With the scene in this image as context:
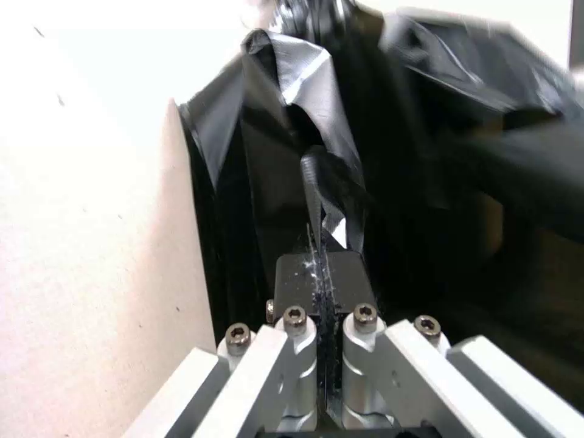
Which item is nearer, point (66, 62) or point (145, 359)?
point (66, 62)

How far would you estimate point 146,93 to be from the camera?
10.83 inches

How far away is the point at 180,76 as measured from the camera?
0.283 m

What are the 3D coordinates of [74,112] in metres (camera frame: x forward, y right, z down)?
(0.257, -0.191, -0.072)

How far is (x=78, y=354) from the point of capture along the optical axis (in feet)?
0.968

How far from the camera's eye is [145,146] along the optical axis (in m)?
0.282

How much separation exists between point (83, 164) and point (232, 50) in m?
0.160

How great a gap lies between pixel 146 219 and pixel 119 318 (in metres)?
0.083

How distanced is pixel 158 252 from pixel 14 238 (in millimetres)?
116

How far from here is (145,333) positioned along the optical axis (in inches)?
12.42

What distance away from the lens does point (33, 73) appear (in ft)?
0.797

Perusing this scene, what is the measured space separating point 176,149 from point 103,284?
0.123 meters

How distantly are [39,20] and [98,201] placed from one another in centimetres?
11.8

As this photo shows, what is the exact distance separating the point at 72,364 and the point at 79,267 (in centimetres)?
7.9

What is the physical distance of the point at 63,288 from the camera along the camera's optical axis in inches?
10.91

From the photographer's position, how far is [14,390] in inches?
11.07

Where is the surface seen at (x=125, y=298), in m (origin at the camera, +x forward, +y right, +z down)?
(0.300, -0.170, 0.058)

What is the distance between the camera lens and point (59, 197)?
263 mm

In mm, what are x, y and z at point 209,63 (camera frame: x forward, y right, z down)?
(290, -81, -117)
